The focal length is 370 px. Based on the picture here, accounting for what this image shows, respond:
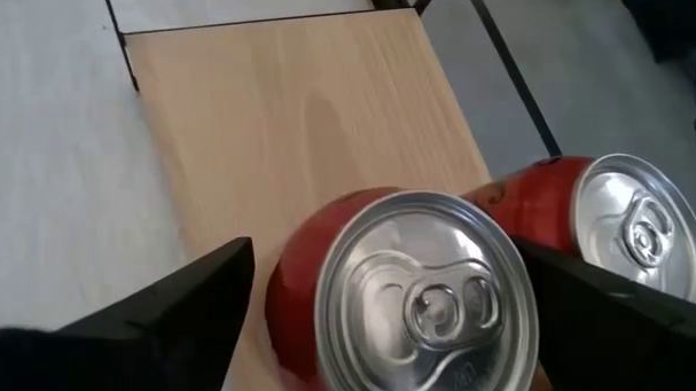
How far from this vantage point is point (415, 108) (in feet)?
0.815

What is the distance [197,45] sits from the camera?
0.206 meters

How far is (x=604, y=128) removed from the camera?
1682 millimetres

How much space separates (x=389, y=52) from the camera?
25.1 cm

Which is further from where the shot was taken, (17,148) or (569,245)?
(17,148)

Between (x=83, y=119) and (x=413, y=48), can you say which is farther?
(x=413, y=48)

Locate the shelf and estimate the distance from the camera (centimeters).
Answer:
(286, 116), 21.4 centimeters

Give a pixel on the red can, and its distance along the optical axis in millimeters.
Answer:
[406, 294], 82 millimeters

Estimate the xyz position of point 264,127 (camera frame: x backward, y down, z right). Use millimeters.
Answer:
(-208, -38, -47)

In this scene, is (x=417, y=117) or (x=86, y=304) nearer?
(x=86, y=304)

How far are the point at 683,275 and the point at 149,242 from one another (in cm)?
24.6

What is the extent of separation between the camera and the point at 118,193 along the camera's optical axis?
0.217m

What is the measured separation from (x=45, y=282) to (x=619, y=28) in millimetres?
2519

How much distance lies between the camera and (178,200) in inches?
7.30

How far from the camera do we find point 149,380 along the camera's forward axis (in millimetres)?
58

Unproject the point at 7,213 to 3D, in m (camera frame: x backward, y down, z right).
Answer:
(-0.196, 0.010, -0.185)

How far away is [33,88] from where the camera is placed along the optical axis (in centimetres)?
21.5

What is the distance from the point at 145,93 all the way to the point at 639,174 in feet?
0.726

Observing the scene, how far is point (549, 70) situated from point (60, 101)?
1.863m
